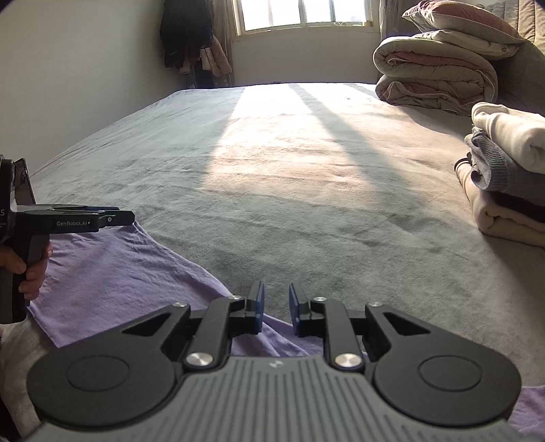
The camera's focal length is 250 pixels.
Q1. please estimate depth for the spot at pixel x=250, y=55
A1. 220.0 cm

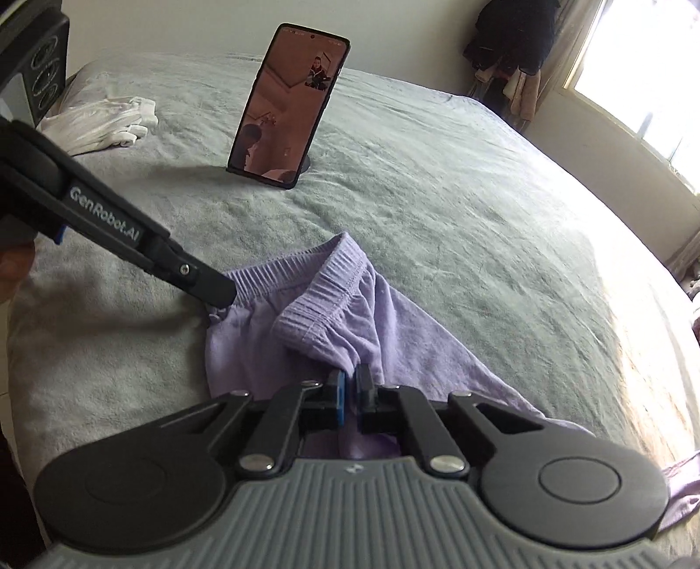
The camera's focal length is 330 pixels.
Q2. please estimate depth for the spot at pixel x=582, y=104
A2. 165.4 cm

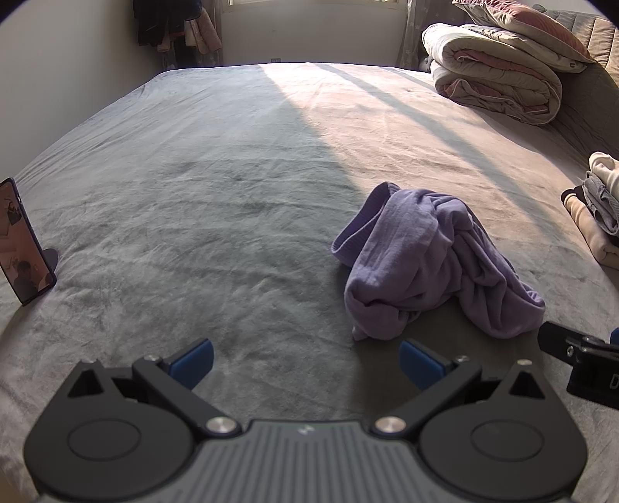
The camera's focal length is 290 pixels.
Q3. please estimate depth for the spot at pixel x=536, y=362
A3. 20.0 cm

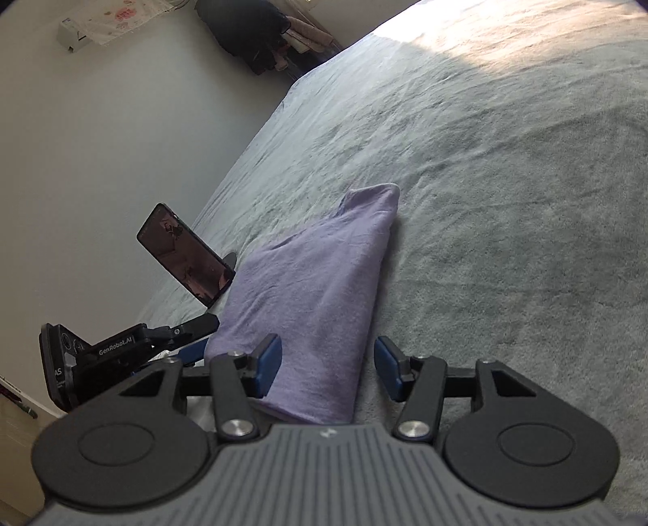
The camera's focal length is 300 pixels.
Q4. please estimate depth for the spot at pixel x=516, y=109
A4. 17.8 cm

